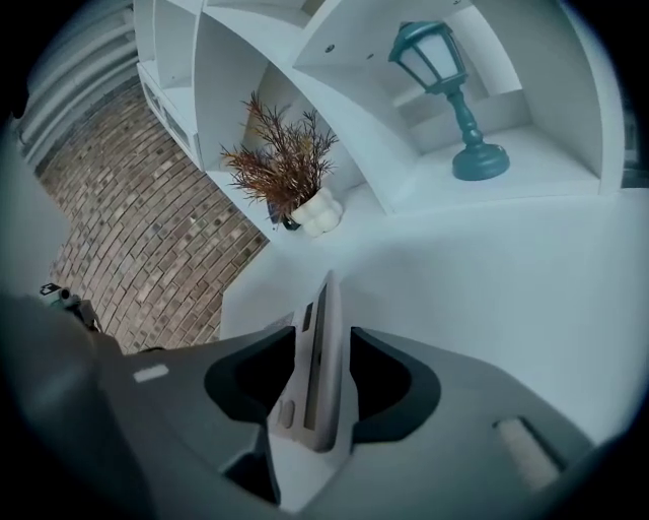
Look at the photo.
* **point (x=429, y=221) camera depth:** 5.7 inches
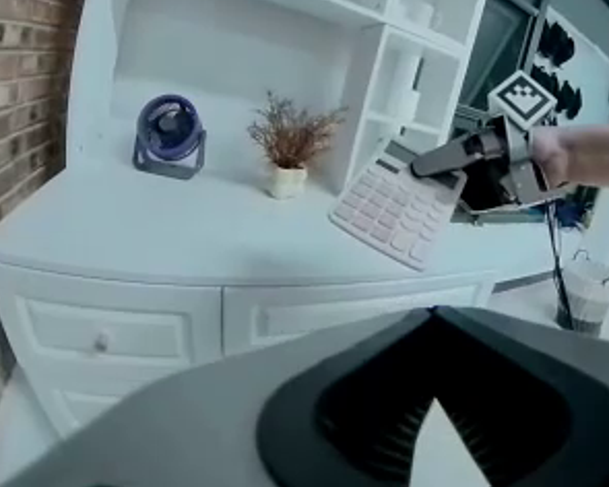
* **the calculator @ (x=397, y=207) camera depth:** 12.9 inches
